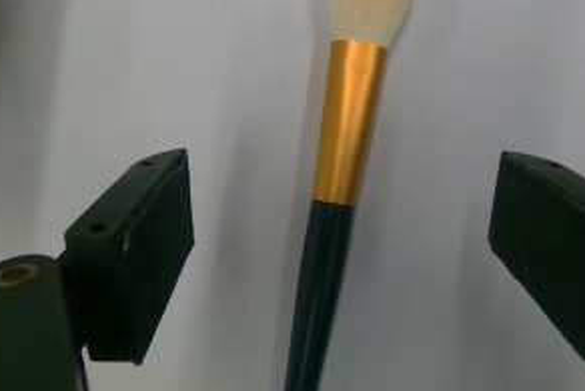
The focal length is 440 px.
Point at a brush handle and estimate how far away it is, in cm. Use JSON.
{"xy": [329, 223], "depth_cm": 12.3}
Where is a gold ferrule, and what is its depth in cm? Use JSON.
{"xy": [359, 57], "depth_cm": 12.0}
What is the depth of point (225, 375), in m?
0.139
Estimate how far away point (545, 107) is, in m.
0.132
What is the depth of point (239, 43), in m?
0.131
